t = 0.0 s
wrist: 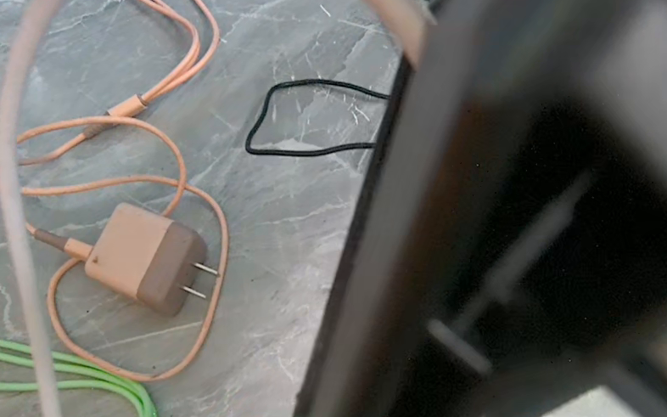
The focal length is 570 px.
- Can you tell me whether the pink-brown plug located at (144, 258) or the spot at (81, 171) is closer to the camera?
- The pink-brown plug located at (144, 258)
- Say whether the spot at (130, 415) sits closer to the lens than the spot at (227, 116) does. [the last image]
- Yep
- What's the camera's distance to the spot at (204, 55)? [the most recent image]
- 390 millimeters
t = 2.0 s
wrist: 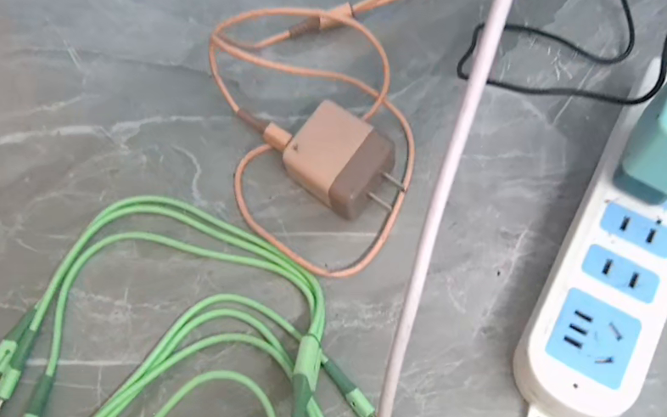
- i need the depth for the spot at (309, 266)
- 289 millimeters
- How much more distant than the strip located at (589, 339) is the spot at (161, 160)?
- 94 millimeters
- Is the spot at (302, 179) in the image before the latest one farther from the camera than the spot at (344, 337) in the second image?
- Yep
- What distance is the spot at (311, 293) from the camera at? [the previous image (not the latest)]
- 306 millimeters
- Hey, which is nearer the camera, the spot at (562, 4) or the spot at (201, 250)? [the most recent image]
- The spot at (201, 250)
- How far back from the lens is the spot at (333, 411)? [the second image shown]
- 260 millimeters
